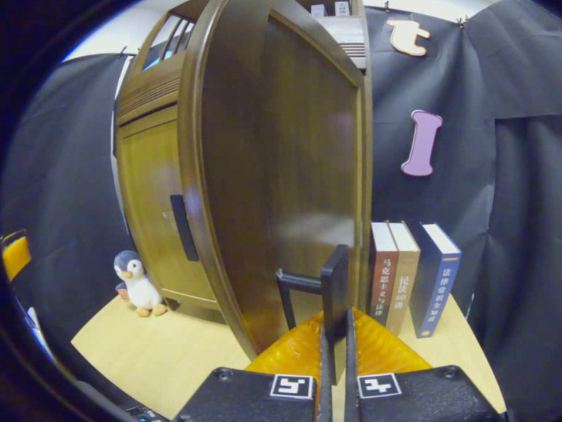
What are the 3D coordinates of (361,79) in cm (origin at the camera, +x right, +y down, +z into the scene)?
(10.1, -22.1, 26.4)

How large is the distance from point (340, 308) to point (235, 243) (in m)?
0.07

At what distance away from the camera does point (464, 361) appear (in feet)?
0.86

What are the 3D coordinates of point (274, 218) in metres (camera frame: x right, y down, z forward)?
(-0.004, 0.006, 0.151)

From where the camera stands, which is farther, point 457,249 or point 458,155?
point 458,155

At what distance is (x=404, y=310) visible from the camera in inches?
15.62

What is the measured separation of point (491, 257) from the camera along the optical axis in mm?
642

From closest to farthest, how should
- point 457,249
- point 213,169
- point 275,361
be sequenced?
point 275,361 → point 213,169 → point 457,249

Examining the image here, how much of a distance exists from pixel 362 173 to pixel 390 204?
611 mm

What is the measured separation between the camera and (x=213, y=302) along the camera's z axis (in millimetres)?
511

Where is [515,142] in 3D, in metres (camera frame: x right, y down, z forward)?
(0.806, -0.316, 0.443)

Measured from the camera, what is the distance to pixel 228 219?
0.383 ft

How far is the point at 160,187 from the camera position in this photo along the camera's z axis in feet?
1.41

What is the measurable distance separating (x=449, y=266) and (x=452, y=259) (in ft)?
0.05

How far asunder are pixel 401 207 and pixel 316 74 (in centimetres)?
81.0

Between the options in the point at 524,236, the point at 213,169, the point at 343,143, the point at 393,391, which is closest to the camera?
the point at 393,391

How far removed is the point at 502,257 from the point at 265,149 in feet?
3.32

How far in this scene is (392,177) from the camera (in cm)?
80.1

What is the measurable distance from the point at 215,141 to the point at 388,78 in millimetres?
906

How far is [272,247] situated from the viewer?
151 millimetres

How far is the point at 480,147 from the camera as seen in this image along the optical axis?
0.64 meters

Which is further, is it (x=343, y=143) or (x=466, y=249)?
(x=466, y=249)

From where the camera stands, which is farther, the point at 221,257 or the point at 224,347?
the point at 224,347
